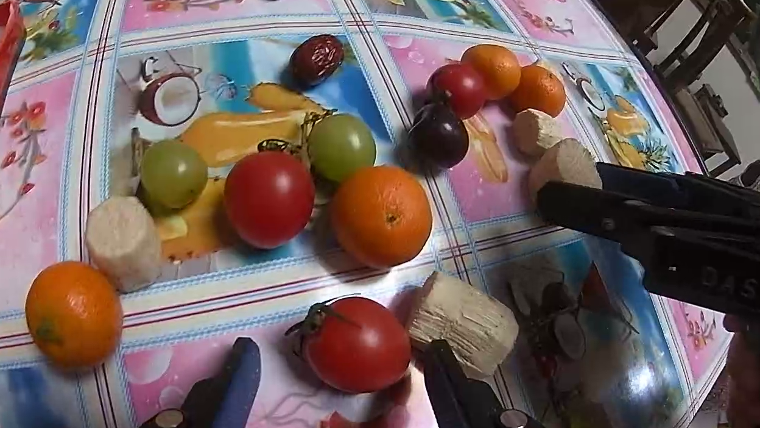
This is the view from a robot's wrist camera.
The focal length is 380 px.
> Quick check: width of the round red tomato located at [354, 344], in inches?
1.3in.
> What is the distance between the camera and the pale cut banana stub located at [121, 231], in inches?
3.9in.
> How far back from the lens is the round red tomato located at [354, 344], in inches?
4.1in.
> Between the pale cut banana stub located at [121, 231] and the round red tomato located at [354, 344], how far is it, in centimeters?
7.7cm.
